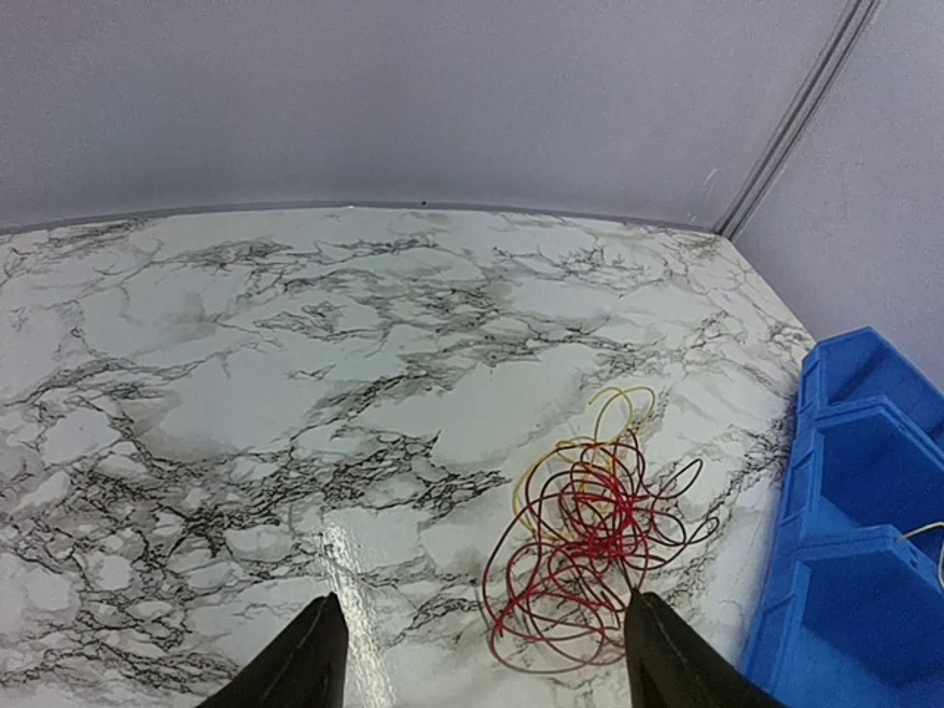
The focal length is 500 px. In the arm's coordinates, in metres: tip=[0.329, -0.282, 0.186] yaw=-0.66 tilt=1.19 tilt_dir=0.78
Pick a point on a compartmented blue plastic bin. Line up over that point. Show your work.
Compartmented blue plastic bin: pixel (847, 630)
Where the gripper would land: (384, 689)
Gap right in the image ≈ 0.338 m
Gap up in the image ≈ 0.008 m
Image right, in the arm's axes = (cos(yaw), sin(yaw)) = (cos(-0.66), sin(-0.66)) = (0.790, -0.613)
Image up, in the arm's axes = (-sin(yaw), cos(yaw)) = (0.613, 0.790)
Move = gap right × image right + gap up × image up = 0.338 × (0.790, -0.613) + 0.008 × (0.613, 0.790) = (0.272, -0.201) m
New position = tip + move = (0.329, -0.282) + (0.272, -0.201) = (0.601, -0.483) m
Length of the move = √(0.272² + (-0.201)²) = 0.338 m
Already lined up (within 0.02 m)? 0.338 ≥ 0.02, so no
